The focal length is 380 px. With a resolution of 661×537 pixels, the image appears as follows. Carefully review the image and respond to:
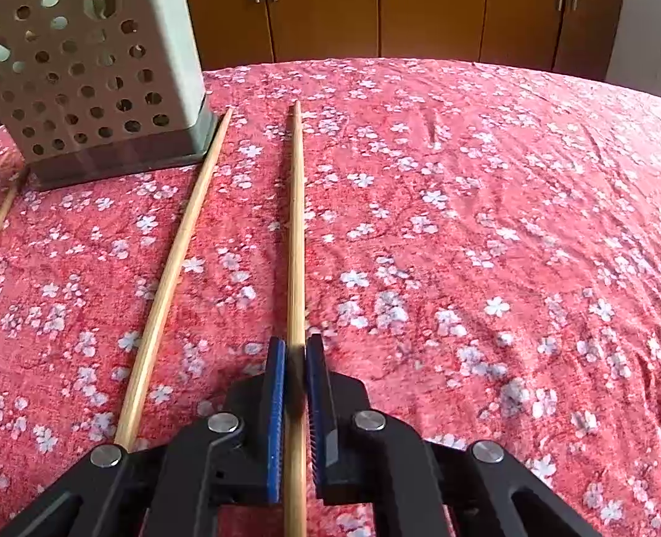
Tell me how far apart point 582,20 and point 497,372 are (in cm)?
177.0

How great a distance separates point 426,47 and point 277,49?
0.561m

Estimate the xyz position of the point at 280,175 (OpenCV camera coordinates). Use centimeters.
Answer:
(-2.6, -4.9, 19.7)

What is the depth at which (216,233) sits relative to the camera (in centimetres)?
17.1

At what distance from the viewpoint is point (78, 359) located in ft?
0.426

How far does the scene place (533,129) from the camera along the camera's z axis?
0.753 ft

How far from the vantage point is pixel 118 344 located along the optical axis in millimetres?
135

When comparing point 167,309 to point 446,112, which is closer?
point 167,309

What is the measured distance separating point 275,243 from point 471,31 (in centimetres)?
145.6

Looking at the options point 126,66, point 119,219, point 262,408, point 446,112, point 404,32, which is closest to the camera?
point 262,408

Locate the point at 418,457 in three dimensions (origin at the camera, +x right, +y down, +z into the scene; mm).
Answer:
(19, 39, 70)

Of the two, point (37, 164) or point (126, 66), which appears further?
point (37, 164)

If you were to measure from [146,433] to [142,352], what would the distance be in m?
0.031

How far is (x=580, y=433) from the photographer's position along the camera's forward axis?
108mm

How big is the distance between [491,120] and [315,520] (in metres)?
0.252

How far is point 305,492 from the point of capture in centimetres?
10.3

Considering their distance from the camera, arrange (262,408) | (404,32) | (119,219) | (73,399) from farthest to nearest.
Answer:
1. (404,32)
2. (119,219)
3. (73,399)
4. (262,408)

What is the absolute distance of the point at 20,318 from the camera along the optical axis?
0.457 ft

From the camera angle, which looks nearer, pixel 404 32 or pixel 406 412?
pixel 406 412

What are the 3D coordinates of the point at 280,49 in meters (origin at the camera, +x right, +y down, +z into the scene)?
(-0.161, -0.772, 1.174)

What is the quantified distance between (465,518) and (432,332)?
8.1 cm

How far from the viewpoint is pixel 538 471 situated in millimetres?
102

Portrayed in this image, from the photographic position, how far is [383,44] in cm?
120.6
